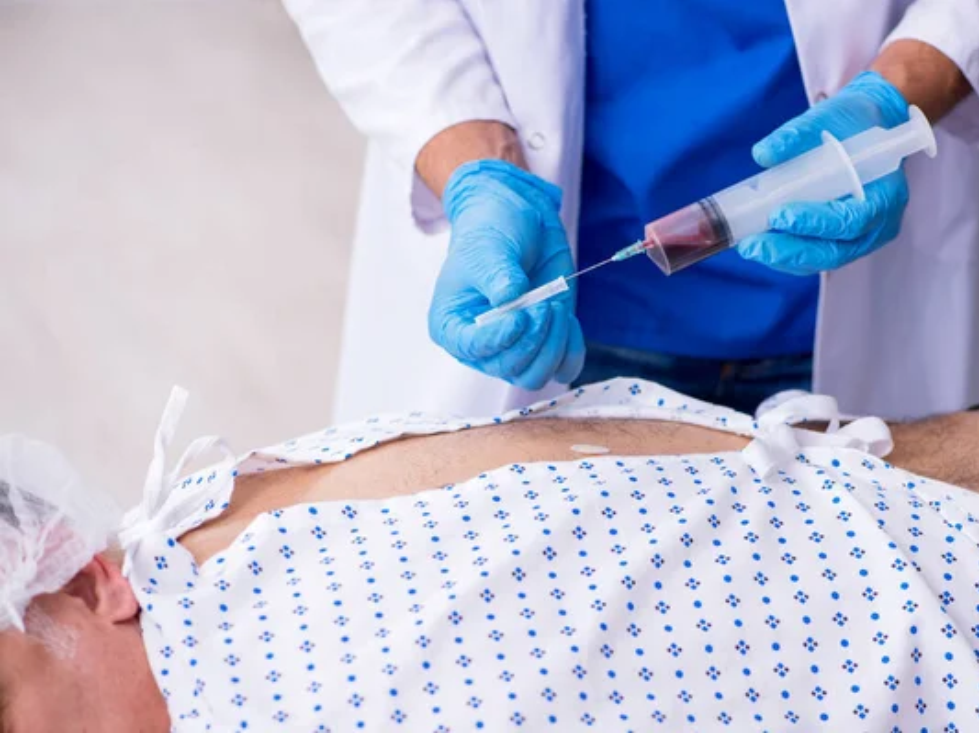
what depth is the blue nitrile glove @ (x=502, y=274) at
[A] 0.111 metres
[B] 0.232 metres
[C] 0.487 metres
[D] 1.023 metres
D
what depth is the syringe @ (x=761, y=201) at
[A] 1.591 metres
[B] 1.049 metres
B
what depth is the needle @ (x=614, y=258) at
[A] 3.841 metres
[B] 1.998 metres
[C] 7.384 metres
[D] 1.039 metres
D
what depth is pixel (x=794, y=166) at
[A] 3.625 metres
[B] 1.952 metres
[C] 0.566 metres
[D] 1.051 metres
D
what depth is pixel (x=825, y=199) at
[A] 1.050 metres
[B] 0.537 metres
A
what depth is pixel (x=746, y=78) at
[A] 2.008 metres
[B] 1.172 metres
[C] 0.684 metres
B
